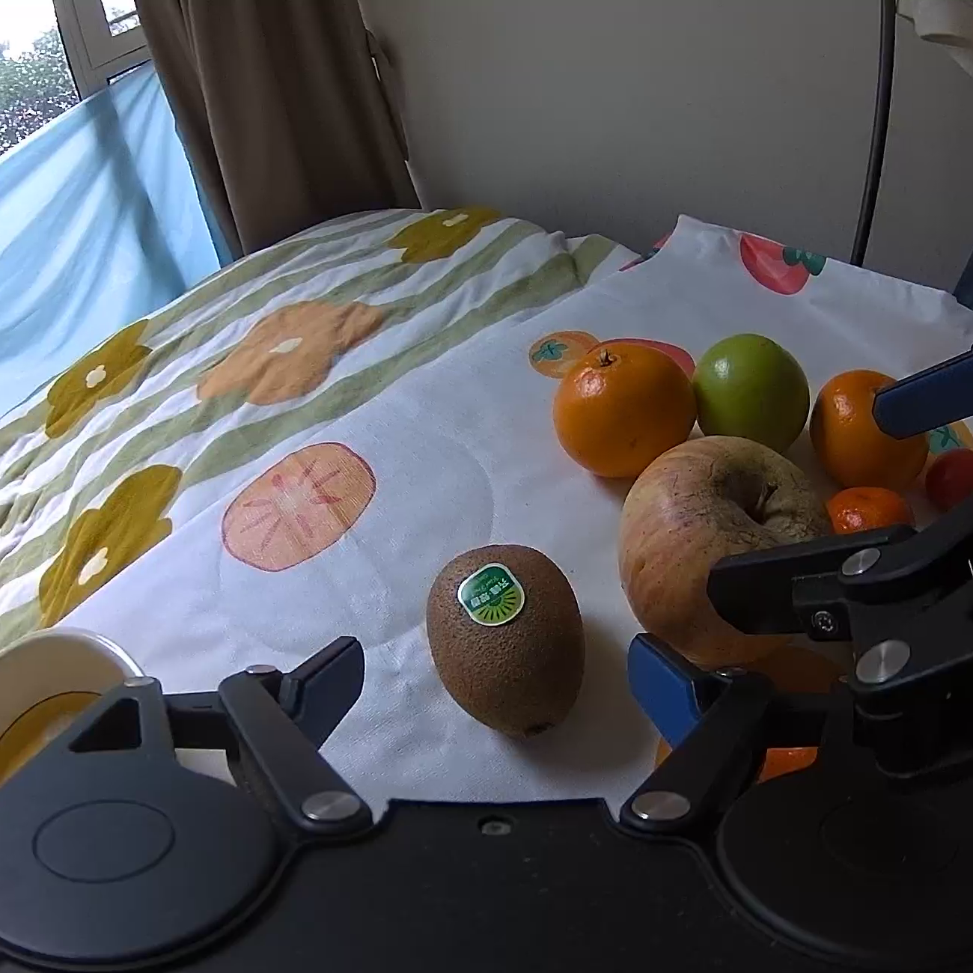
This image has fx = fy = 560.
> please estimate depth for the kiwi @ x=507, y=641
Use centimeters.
15.8 cm
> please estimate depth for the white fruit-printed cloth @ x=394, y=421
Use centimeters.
29.7 cm
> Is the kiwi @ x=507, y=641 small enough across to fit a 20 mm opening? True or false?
False
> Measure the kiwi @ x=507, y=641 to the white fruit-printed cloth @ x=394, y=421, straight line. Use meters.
0.175 m
